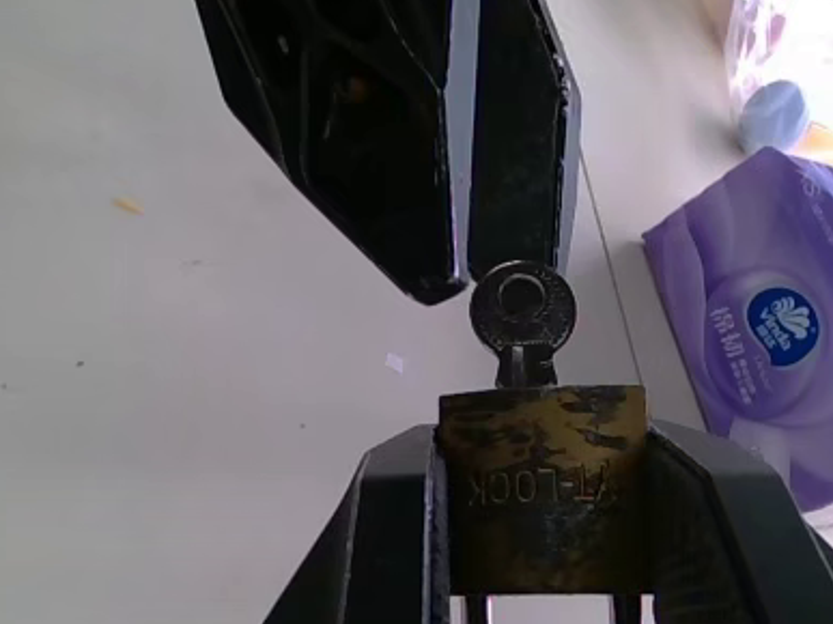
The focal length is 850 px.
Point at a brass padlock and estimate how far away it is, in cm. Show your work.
Pixel: (545, 461)
Opposite edges: (543, 388), (543, 592)
Span in pixels = 592 - 388 = 204 px
Physical span ≈ 2.2 cm
Depth = focal length * physical span / span in pixels = 850 * 2.2 / 204 = 9.2 cm
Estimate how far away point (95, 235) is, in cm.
19.8
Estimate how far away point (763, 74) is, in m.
0.390
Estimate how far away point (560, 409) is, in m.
0.093
